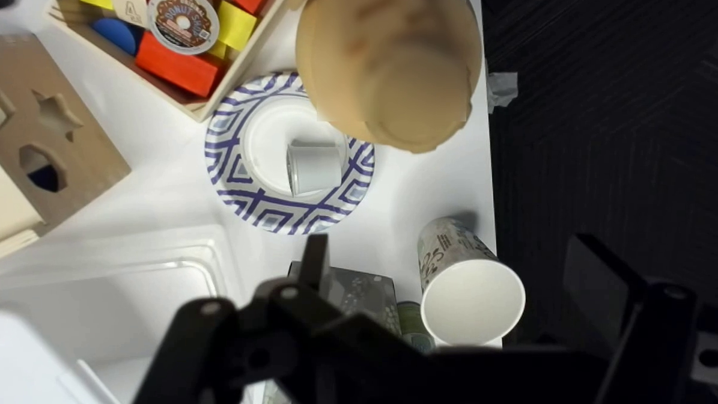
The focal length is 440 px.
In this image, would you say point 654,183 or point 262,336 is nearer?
point 262,336

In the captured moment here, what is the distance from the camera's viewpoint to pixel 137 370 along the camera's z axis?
1.664 ft

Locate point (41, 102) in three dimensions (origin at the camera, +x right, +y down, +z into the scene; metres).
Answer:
(-0.259, -0.081, 0.362)

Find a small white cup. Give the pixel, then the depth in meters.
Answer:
(318, 169), 0.394 meters

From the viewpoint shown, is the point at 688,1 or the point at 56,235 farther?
the point at 688,1

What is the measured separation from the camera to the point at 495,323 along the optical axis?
388 millimetres

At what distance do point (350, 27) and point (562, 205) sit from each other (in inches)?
53.75

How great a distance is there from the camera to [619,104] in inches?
49.49

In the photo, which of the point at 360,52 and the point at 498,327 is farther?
the point at 498,327

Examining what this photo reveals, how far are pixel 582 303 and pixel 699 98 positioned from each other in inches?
57.84

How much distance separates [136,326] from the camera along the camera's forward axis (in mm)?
498

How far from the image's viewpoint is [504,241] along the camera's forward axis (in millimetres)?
1408

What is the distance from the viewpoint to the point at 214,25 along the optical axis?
1.120 ft

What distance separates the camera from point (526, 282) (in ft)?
4.802

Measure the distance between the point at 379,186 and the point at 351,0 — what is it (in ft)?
0.978

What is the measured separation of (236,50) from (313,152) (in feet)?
0.368

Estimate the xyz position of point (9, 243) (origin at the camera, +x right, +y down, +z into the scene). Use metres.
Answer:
(-0.234, 0.028, 0.298)

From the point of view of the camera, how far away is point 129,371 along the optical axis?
19.98 inches
